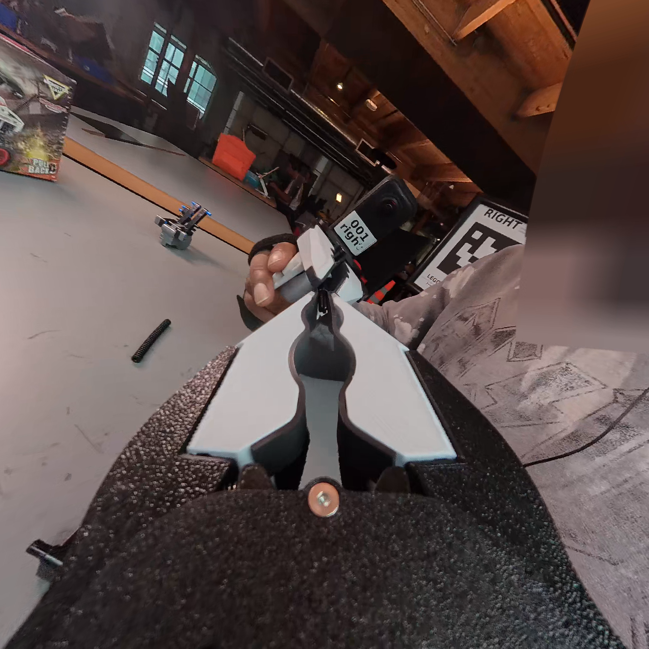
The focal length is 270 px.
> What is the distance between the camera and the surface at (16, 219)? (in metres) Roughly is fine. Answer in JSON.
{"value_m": 0.30}
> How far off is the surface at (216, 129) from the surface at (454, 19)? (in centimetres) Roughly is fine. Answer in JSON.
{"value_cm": 368}
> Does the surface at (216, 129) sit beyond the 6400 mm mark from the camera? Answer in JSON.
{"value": false}
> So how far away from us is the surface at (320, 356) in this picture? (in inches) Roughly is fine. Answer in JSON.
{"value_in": 15}
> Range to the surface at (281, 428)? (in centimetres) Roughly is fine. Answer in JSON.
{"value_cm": 7}
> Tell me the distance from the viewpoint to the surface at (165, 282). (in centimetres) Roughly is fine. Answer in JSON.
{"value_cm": 36}
